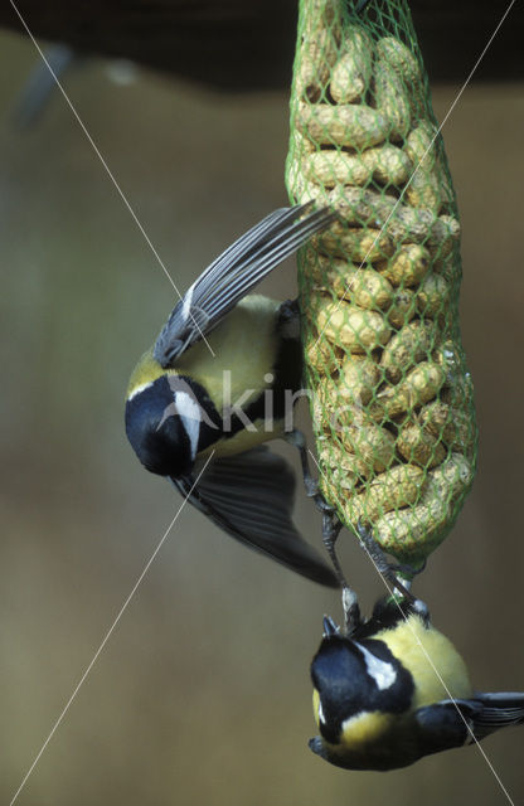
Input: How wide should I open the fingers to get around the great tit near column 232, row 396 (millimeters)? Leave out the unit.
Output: 52
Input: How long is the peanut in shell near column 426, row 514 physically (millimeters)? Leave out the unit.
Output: 36
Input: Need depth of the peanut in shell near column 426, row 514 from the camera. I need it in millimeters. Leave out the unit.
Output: 420
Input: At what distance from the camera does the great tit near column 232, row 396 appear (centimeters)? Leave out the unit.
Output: 44.2
